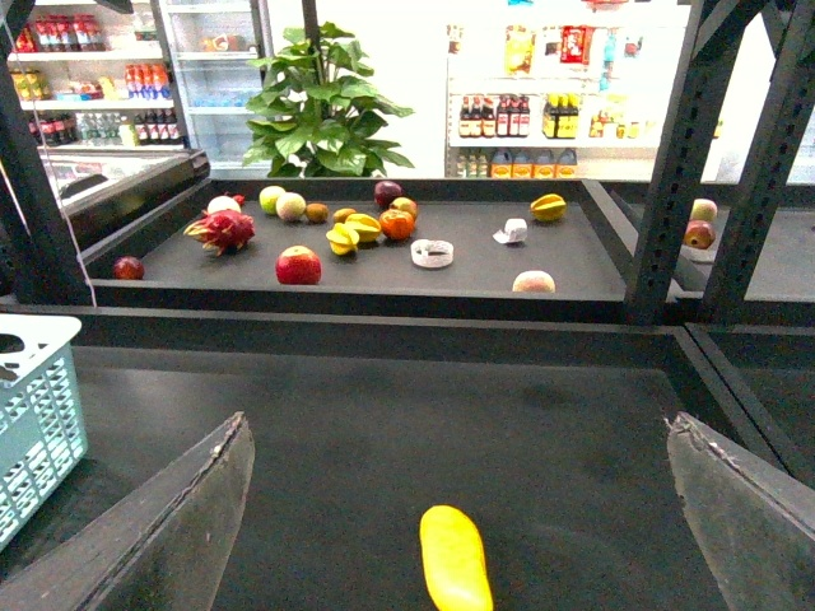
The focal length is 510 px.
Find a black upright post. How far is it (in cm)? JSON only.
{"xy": [675, 153], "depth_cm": 68.0}
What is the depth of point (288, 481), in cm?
63.1
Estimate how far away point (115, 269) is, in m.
1.111
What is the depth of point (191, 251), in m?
1.264
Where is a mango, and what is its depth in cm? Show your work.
Pixel: (455, 558)
Edges: (422, 565), (484, 554)
Apparent size = √((484 - 422)² + (565 - 554)²) = 63 px
Real size ≈ 6.3 cm
Distance = focal length × real size / apparent size = 510 × 6.3 / 63 = 51.0 cm
